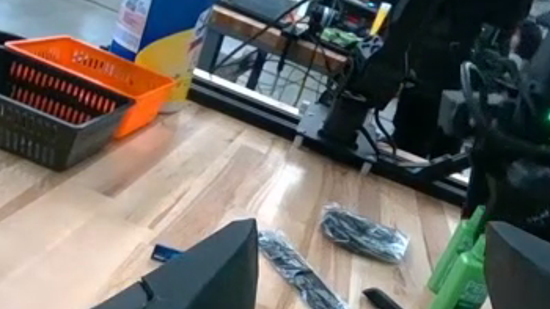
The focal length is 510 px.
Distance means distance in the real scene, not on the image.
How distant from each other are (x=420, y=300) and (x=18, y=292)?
1.095ft

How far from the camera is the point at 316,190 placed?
63.2 cm

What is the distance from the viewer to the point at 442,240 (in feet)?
2.024

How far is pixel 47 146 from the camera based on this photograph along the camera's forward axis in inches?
17.63

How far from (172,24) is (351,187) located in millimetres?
311

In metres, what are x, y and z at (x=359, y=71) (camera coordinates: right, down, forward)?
(0.118, -0.116, 0.705)

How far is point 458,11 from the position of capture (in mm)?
661

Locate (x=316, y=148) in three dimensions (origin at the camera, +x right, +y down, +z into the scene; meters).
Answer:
(0.064, -0.009, 0.762)

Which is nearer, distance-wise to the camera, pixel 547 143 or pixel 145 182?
pixel 547 143

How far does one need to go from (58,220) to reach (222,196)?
0.168 m

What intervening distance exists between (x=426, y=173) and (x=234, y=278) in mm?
719

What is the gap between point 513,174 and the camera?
38.1 centimetres

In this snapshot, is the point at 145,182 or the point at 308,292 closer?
the point at 308,292

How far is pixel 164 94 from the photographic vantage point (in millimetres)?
638

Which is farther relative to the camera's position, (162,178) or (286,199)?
(286,199)

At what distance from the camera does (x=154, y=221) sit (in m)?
0.451

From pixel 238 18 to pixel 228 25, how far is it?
0.130 ft

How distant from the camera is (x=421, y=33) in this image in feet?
2.238

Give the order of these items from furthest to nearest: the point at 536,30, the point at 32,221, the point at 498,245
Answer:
the point at 536,30 > the point at 32,221 > the point at 498,245

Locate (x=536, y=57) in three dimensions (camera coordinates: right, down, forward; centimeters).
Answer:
(22.4, -8.4, 41.6)

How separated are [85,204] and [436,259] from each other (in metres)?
0.369

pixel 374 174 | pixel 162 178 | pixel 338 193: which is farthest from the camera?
pixel 374 174

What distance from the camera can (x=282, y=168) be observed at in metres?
0.660
